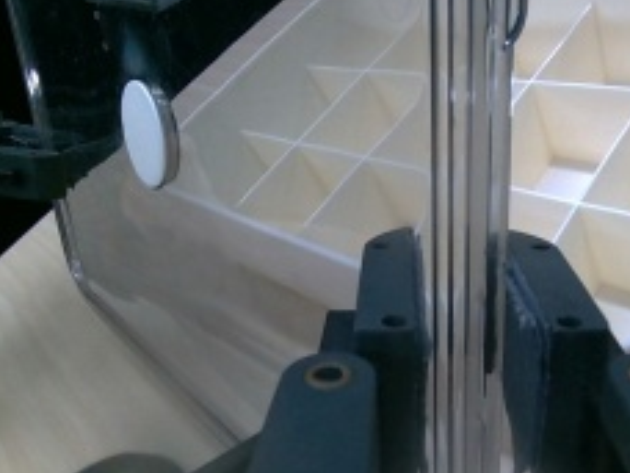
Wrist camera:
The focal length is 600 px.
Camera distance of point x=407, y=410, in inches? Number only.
3.0

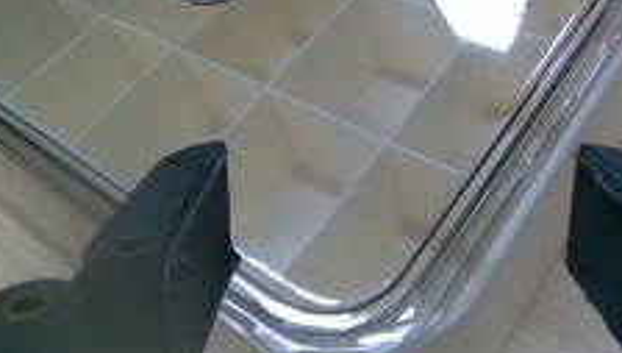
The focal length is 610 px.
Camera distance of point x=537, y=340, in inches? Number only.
7.7

